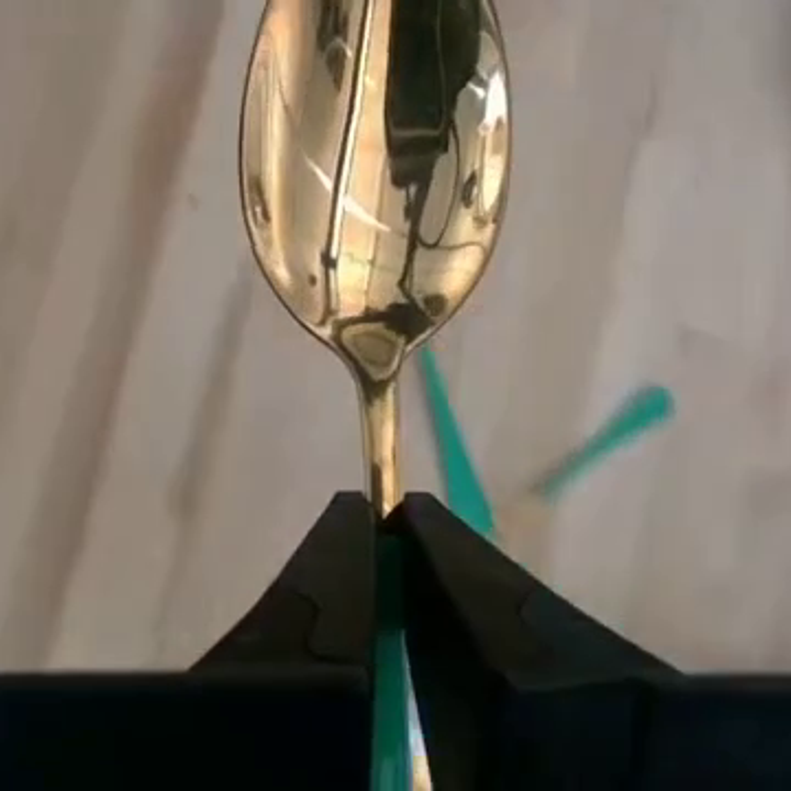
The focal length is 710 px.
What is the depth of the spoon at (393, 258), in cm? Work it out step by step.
Actual size ≈ 3.5 cm
Edges: (255, 258), (488, 258)
Size in the image = 488 - 255 = 233 px
Depth = focal length * actual size / size in the image = 710 * 3.5 / 233 = 10.7 cm
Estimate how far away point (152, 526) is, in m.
0.341
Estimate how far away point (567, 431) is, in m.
0.380
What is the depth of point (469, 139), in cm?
9.7
